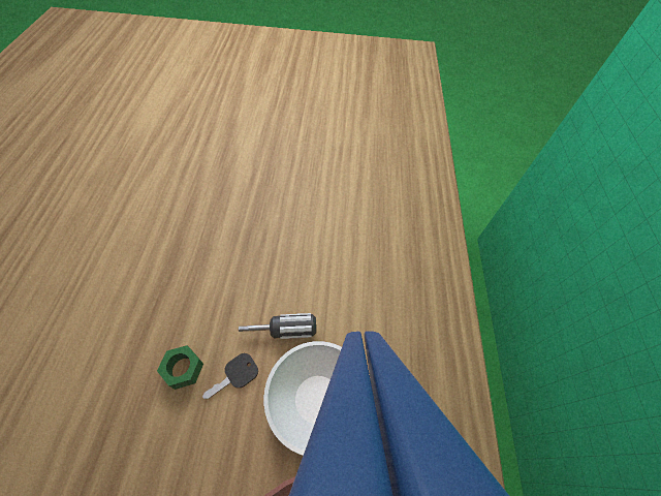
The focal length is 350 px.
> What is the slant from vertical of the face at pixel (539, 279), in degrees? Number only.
0
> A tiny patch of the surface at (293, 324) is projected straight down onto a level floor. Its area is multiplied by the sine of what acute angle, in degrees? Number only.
80
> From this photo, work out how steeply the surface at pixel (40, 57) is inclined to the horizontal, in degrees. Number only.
0
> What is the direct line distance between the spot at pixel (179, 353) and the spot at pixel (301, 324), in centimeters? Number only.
11.5
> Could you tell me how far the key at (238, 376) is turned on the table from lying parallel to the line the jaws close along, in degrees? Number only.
37
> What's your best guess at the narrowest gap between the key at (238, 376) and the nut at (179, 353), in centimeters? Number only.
1.3
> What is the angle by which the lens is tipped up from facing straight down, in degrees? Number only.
33
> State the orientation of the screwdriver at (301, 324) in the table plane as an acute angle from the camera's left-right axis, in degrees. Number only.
4
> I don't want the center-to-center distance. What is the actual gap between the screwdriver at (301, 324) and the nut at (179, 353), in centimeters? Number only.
4.2
